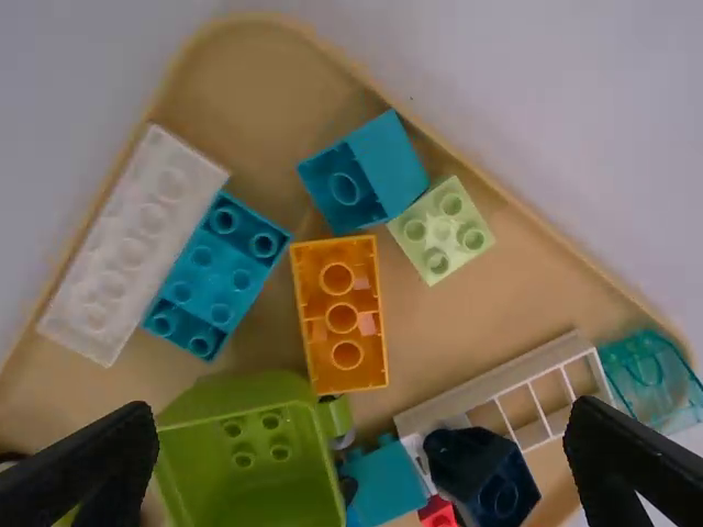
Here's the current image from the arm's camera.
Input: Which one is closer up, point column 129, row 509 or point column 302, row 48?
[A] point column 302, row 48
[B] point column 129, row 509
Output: B
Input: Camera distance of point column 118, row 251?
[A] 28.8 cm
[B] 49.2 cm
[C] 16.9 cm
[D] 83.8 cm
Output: C
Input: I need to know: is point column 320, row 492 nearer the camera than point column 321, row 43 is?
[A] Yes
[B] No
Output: B
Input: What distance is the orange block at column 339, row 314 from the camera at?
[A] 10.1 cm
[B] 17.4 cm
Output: B
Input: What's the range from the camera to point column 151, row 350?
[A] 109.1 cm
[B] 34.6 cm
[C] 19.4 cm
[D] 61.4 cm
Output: C
